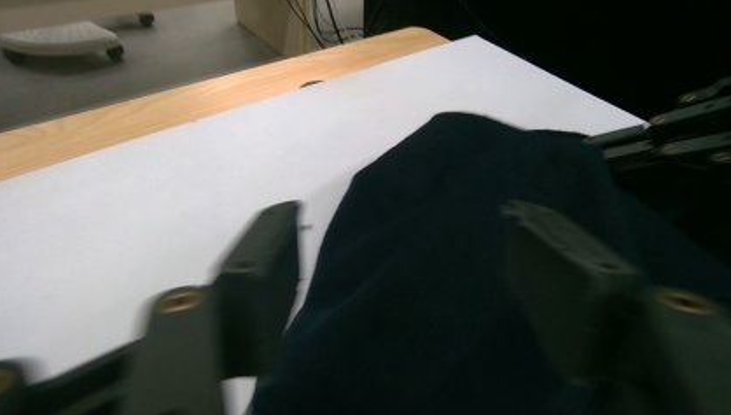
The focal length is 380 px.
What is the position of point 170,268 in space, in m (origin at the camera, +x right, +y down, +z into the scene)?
(-0.120, 0.038, 0.232)

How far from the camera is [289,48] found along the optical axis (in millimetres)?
1660

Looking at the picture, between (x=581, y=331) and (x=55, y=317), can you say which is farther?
(x=55, y=317)

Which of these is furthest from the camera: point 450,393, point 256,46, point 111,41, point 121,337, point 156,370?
point 256,46

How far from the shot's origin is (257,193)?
0.923 ft

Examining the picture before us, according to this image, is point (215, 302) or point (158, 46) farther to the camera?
point (158, 46)

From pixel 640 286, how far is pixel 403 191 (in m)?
0.153

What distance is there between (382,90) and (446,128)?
0.574ft

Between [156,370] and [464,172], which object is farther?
[464,172]

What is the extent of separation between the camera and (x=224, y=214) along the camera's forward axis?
0.265 meters

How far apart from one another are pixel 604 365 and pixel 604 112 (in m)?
0.432

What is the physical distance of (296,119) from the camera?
1.152ft

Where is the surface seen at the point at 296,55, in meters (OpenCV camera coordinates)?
(-0.301, -0.663, 1.647)

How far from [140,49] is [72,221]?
68.05 inches

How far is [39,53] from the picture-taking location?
140.5 cm

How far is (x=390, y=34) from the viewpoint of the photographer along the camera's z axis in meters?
0.554

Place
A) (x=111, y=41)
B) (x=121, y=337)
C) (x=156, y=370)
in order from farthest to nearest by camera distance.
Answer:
1. (x=111, y=41)
2. (x=121, y=337)
3. (x=156, y=370)

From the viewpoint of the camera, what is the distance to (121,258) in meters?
0.233

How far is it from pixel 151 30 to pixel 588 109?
6.460ft

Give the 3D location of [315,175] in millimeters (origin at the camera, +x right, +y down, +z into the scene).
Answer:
(-40, -25, 302)

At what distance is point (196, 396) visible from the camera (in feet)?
0.160

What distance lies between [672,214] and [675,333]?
0.685 ft

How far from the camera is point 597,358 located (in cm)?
6.9
